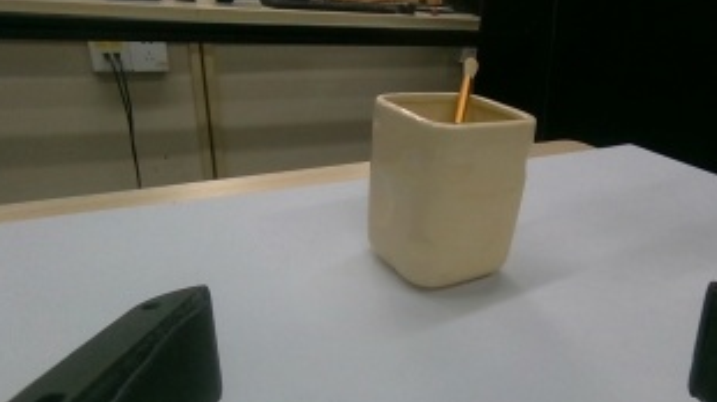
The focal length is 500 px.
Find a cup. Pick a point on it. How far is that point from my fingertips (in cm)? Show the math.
Where the fingertips would meet: at (452, 299), depth ≈ 11.2 cm
Cup: at (447, 167), depth ≈ 27.9 cm
Ahead = object depth − fingertip depth = 27.9 − 11.2 = 16.7 cm
Right of the fingertips ≈ 1.3 cm
Down from the fingertips ≈ -6.4 cm
Total distance = √(ahead² + right² + down²) = √(16.7² + 1.3² + (-6.4)²) = 17.9 cm
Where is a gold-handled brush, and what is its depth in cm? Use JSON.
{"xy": [470, 65], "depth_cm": 34.5}
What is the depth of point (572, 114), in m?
1.44
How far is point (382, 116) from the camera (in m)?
0.31
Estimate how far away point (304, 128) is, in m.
1.57
